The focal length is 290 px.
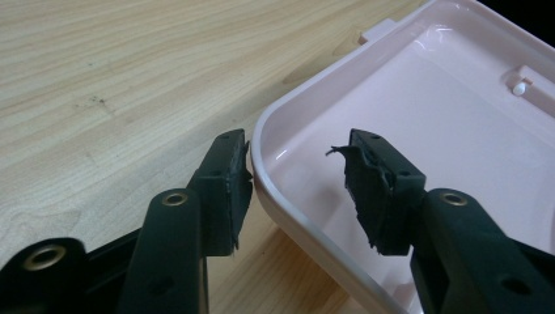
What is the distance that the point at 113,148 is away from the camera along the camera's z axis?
0.561 ft

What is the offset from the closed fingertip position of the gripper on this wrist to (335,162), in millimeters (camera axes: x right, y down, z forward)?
(33, 8, 75)

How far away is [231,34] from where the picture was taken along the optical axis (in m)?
0.245

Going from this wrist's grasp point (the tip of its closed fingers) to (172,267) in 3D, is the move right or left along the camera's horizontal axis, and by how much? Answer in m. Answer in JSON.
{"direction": "left", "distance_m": 0.025}

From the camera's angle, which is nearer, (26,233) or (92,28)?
(26,233)

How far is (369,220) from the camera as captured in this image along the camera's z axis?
0.094 m

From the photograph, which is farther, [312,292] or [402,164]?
[312,292]

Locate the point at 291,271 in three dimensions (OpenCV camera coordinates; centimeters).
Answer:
(0.8, 7.1, 17.6)

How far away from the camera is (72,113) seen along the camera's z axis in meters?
0.172

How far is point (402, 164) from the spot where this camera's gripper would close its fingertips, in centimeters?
4.0

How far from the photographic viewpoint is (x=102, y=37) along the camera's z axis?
7.94 inches

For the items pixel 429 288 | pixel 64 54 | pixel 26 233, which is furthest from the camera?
pixel 64 54

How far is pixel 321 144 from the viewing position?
0.612 feet

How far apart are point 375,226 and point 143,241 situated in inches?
2.62

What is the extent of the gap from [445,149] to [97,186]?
0.766 feet

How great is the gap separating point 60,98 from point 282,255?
0.550 feet

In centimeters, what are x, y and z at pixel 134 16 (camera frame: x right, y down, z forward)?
(-11.1, -11.0, 21.9)

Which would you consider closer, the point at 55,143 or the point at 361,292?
the point at 361,292

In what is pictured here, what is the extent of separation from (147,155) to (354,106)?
146mm

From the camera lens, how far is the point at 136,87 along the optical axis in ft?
0.637

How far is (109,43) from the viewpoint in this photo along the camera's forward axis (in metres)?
0.201

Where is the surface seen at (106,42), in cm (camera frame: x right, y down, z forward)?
(-12.2, -8.2, 20.1)

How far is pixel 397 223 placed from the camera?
84 mm

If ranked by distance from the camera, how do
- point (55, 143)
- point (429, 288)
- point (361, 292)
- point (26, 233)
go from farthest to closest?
point (55, 143), point (26, 233), point (361, 292), point (429, 288)

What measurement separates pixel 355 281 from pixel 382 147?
4.5cm

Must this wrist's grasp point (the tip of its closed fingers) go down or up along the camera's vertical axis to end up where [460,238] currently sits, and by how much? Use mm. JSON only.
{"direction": "down", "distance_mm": 22}

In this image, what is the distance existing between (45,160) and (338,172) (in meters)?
0.169
